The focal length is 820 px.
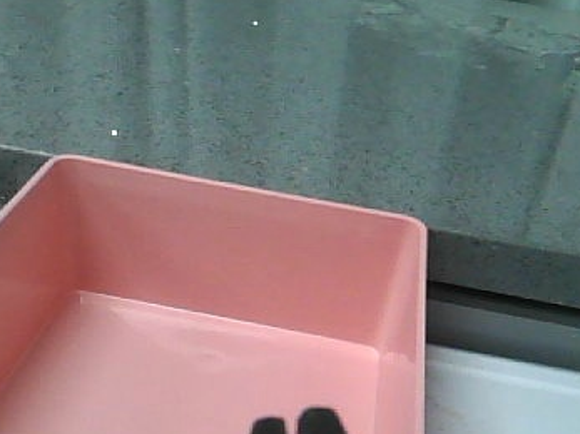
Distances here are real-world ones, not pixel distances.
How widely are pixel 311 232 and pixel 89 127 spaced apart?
0.182 m

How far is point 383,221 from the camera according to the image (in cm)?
50.6

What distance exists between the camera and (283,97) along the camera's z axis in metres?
0.683

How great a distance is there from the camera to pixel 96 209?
52.9 centimetres

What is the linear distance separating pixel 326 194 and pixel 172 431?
0.182m

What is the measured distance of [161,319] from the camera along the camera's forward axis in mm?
548

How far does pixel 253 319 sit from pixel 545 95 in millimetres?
391

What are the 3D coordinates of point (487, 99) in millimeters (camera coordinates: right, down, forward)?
(177, -106, 747)

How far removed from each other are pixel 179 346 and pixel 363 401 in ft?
0.401

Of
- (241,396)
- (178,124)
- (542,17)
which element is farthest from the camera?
(542,17)

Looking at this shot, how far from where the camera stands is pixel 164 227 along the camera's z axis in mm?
529

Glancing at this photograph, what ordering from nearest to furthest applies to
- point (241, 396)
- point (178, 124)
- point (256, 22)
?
point (241, 396)
point (178, 124)
point (256, 22)

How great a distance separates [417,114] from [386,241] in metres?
0.210

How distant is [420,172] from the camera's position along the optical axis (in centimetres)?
59.3

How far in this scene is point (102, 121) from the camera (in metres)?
0.594

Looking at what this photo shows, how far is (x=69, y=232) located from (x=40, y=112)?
108mm

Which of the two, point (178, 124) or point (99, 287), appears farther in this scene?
point (178, 124)

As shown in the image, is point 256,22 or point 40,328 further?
point 256,22

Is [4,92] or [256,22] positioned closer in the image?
[4,92]

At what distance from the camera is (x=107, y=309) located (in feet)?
1.801

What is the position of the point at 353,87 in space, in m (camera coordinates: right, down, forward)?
(0.055, -0.113, 0.724)

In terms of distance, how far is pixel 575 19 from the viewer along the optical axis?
3.424ft

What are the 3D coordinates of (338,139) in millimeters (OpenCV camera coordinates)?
(37, -59, 624)
